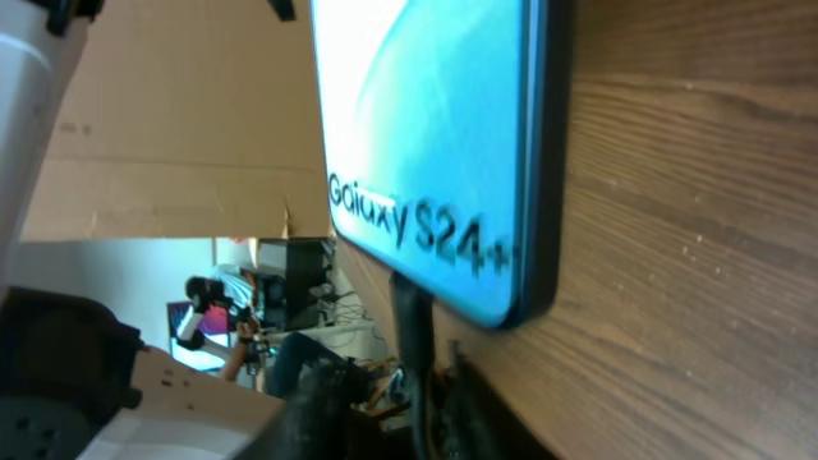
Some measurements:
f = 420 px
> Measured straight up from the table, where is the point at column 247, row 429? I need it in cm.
23.2 centimeters
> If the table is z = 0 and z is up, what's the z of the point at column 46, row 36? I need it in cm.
31.4 centimeters
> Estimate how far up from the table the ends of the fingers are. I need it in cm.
21.5 centimeters
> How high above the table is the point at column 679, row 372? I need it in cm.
0.0 centimeters
